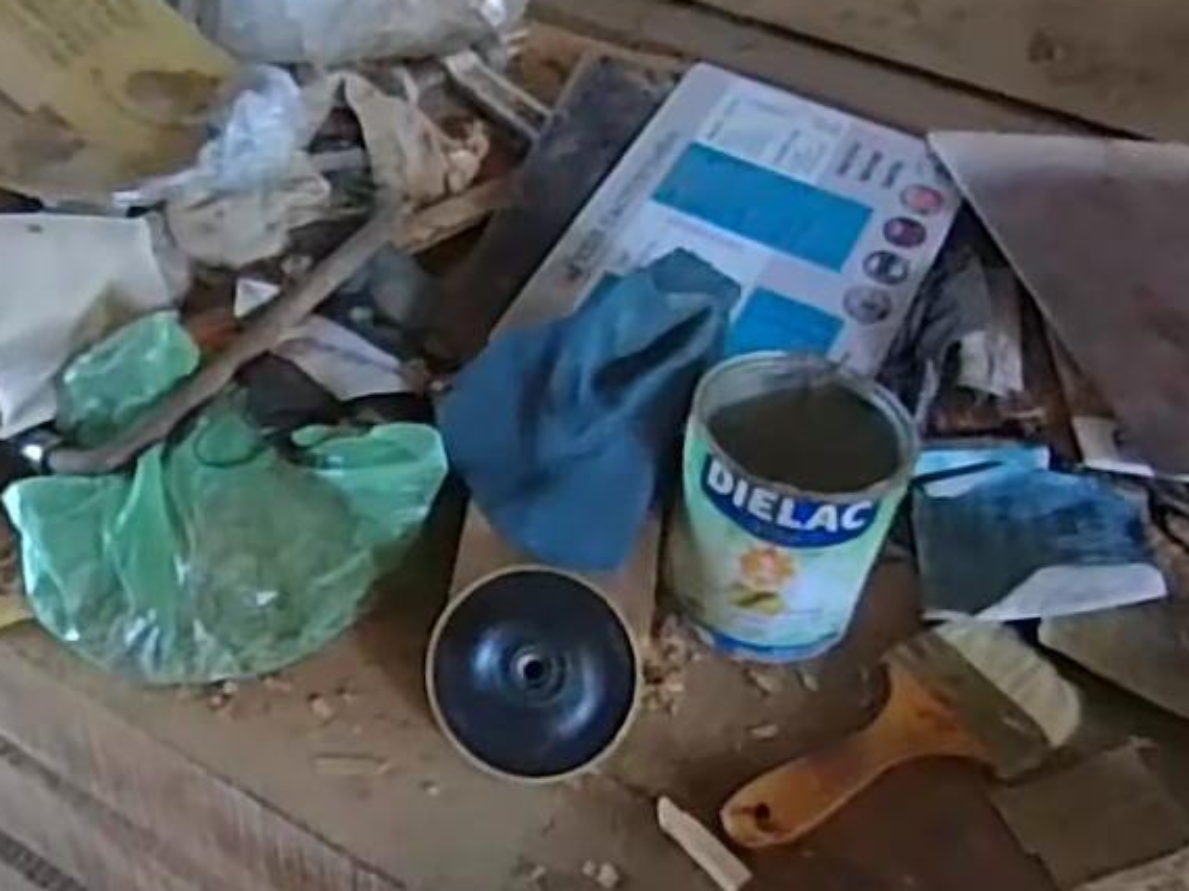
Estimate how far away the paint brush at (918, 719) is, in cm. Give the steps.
Edges: (718, 813), (1082, 705)
Actual size across the line of sight: about 17.0 cm
Apparent size = sqrt((1082 - 718)^2 + (813 - 705)^2) = 380 px
Focal length: about 1210 px
Depth = focal length * actual size / apparent size = 1210 * 17.0 / 380 = 54.1 cm
